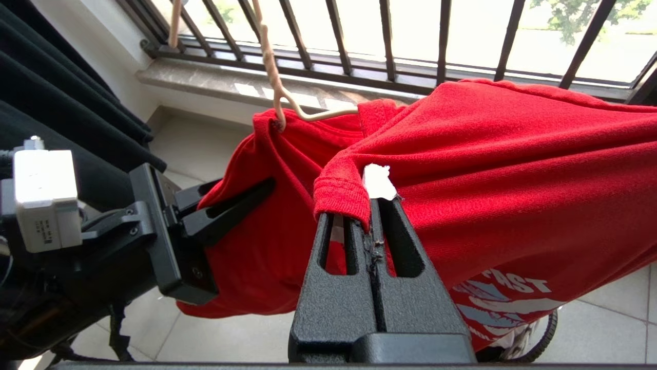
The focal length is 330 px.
I need to know: is the spot at (46, 243) nearer the camera than the spot at (127, 255) is? Reply YES or NO. Answer: YES
Out of the spot at (69, 197) and the spot at (515, 342), which is closer in? Answer: spot at (69, 197)
